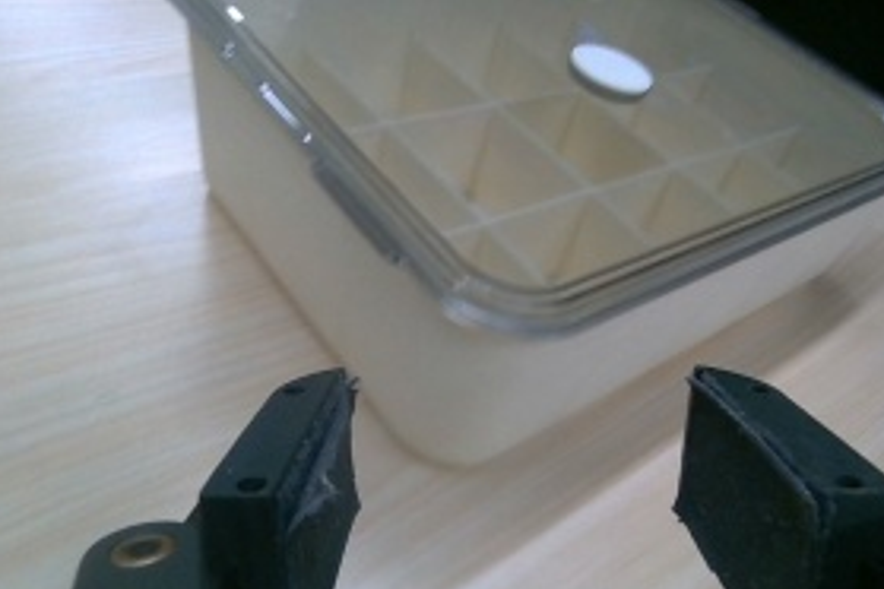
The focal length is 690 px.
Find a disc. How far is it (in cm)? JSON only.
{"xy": [606, 68], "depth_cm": 27.5}
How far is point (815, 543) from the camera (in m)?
0.071
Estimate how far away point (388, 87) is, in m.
0.335
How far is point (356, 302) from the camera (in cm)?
21.5
